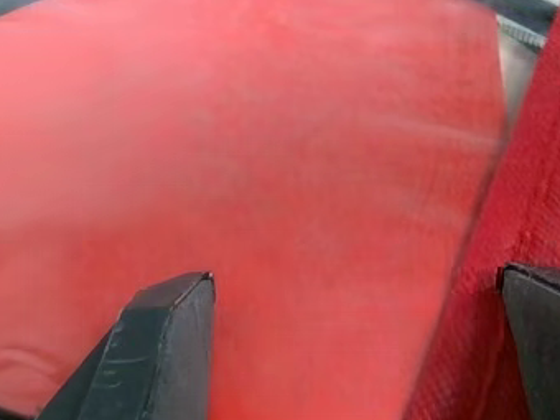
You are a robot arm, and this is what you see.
lens-to-paddle @ 180,183 distance: 13.3 centimeters
Distance (the paddle @ 180,183, point 336,70): 4.9 centimeters
sensor-to-point 261,226 distance: 12.4 centimeters
point 336,70 z-depth: 15.4 centimeters
more remote of point 149,361 and point 490,249: point 490,249
spatial distance point 149,361 to point 218,76: 9.7 centimeters
point 178,68 ↔ point 490,249 distance: 8.7 centimeters
